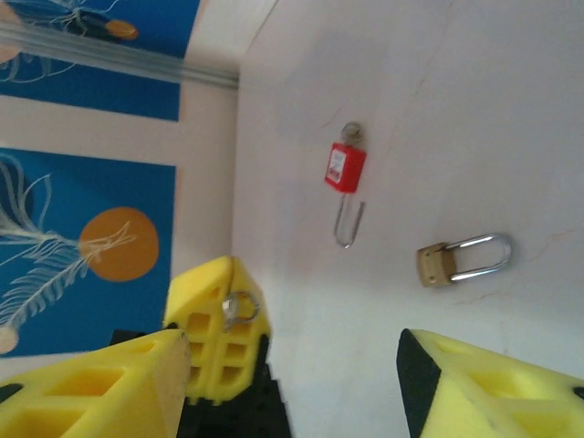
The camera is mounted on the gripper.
**Question:** Which side of the brass padlock at pixel [436, 265] needs a block so the red padlock at pixel [345, 169] can't slide sideways into it, left or right, from the camera's view?
**Answer:** left

**Question:** If a laser pointer's dot moved from the red padlock at pixel [345, 169] to the brass padlock at pixel [436, 265] on a screen displaying this picture, would it travel left or right?
**Answer:** right

